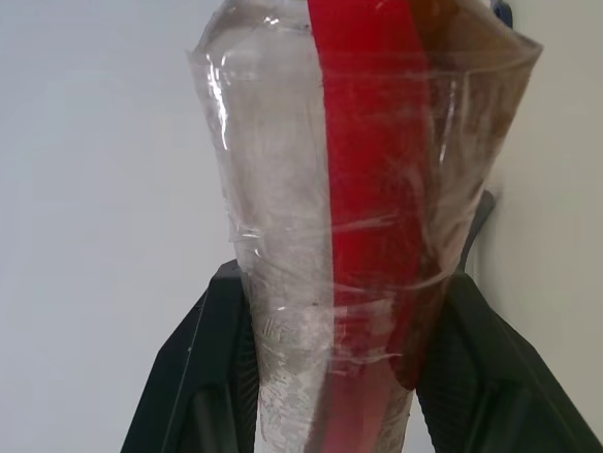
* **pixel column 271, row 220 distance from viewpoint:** 6.2 cm
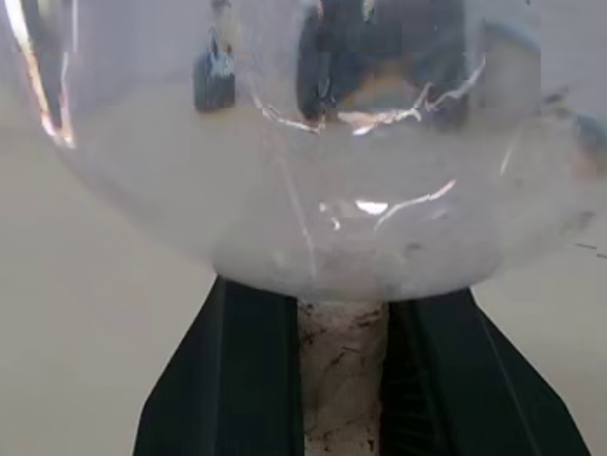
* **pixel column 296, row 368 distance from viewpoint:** 6.6 cm
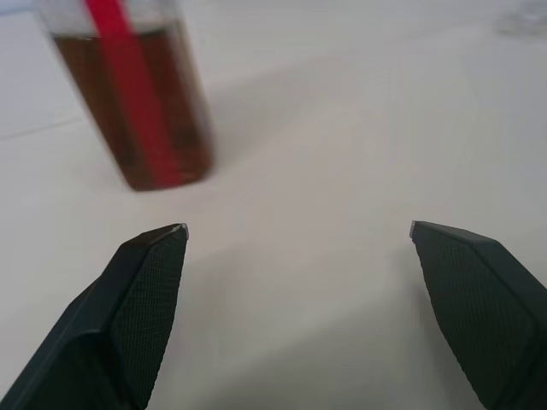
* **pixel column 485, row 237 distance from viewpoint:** 7.8 cm
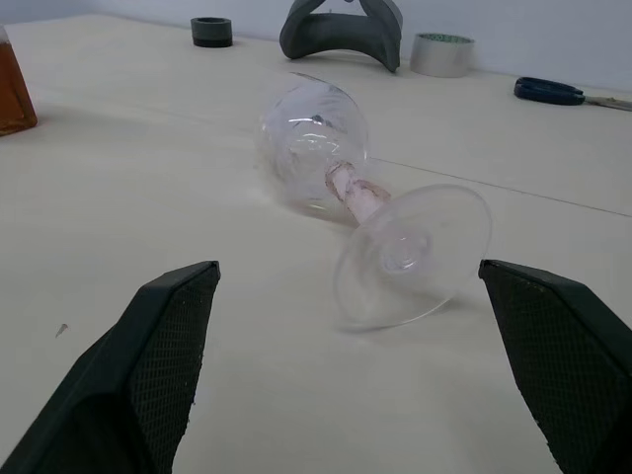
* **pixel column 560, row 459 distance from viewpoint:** 7.1 cm
